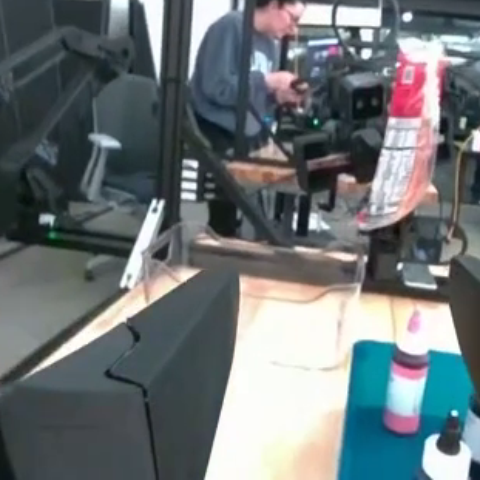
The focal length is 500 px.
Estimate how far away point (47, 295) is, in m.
2.503
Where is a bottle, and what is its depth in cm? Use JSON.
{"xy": [411, 354], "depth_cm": 44.7}
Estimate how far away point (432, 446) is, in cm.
30.6
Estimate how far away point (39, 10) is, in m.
3.381
